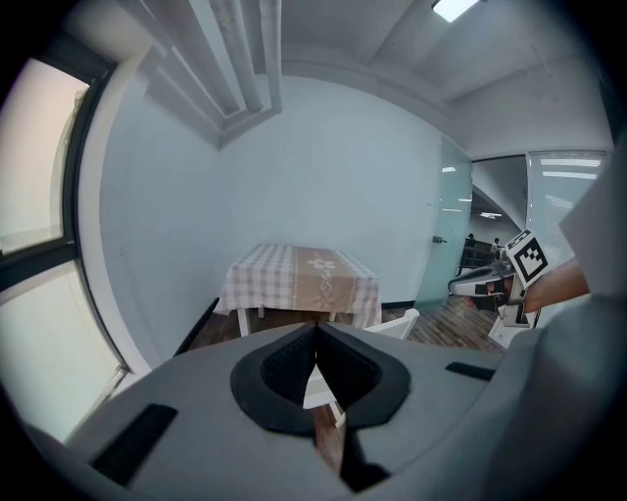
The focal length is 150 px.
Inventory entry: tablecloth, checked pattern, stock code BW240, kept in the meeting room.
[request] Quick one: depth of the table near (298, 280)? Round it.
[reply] Relative to the camera, the table near (298, 280) sits at a depth of 73 cm.
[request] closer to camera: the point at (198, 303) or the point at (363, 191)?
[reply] Of the point at (363, 191) and the point at (198, 303), the one nearer the lens is the point at (198, 303).
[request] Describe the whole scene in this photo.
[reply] A wide, rounded view shows a room with pale walls, a dark-framed window on the left and an open glass door on the right. A table with a checked cloth stands by the far wall on a wood-look floor. Dark gripper fingers are in the foreground, and a black-and-white square marker is visible on the right.
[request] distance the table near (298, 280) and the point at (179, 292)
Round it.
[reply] The Euclidean distance from the table near (298, 280) to the point at (179, 292) measures 84 cm.
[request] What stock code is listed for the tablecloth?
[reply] The stock code listed for the tablecloth is BW240.
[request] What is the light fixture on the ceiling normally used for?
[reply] It is used to light up the room.
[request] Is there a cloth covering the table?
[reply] Yes, there is.
